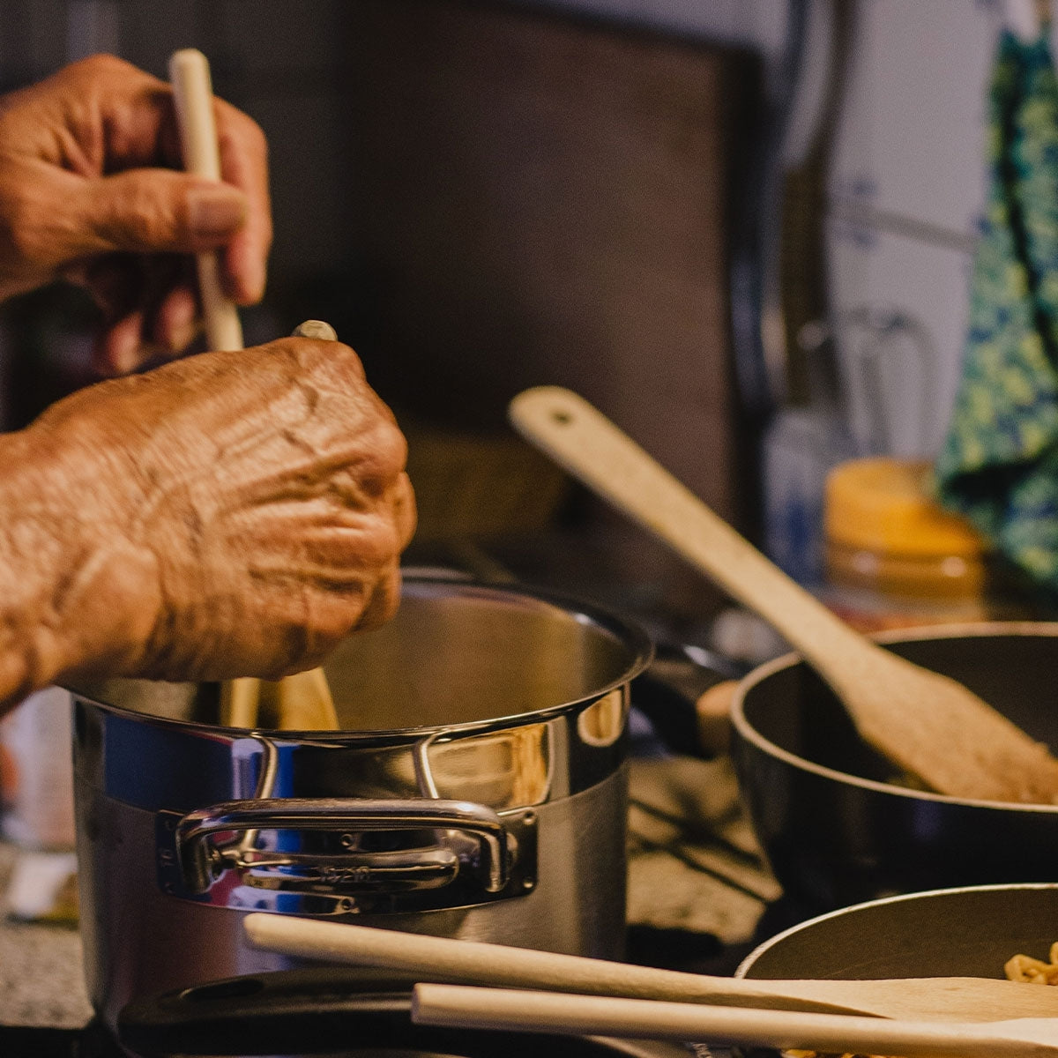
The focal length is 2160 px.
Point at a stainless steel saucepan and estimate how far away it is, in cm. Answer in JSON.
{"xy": [369, 794], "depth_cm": 68.0}
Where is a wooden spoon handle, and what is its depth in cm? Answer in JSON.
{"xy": [678, 517], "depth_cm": 91.1}
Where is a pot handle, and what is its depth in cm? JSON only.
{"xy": [347, 864], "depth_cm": 68.4}
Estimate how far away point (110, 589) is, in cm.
65.9
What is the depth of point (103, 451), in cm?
66.9
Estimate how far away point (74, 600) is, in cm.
65.4
